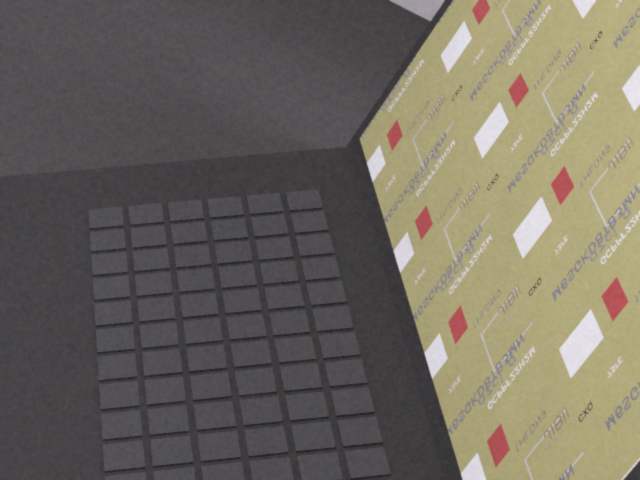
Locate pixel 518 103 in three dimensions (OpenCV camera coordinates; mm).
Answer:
(84, -58, 759)

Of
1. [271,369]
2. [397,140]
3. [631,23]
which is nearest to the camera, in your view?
[631,23]

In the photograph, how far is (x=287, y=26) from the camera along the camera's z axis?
1.033m

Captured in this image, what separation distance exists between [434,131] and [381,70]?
176 millimetres

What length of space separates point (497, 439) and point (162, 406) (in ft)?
0.479

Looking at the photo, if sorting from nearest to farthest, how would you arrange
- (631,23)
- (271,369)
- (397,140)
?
(631,23), (271,369), (397,140)

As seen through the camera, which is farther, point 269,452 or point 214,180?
point 214,180

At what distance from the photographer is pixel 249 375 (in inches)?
29.59

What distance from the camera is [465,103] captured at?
80.3cm

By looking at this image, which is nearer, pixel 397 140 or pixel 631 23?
pixel 631 23

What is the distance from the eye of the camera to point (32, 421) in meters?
0.731

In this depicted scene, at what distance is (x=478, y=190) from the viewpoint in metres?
0.761

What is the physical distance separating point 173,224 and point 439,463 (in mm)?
205

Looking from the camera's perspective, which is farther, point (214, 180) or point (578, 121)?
point (214, 180)

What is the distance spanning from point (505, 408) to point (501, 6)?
213 millimetres

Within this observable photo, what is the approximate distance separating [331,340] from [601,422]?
0.178m

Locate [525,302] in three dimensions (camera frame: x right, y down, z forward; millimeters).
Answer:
(80, 24, 694)

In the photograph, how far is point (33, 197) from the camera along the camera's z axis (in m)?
0.867

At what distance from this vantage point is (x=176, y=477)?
0.700m

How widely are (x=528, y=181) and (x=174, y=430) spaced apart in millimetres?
175

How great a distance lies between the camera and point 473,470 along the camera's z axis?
26.83 inches

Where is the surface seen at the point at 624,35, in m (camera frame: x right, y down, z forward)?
(0.119, -0.080, 0.702)

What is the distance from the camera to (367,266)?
816 mm
